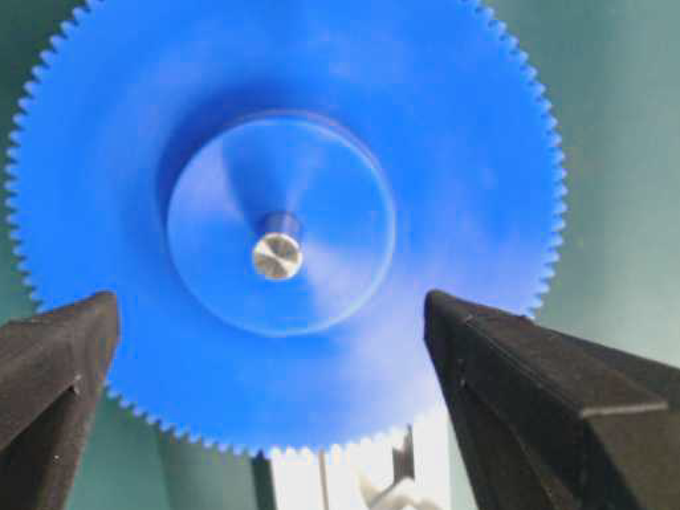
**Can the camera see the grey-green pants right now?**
No

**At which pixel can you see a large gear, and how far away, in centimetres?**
x=150, y=130, 19.7 cm

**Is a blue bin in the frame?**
No

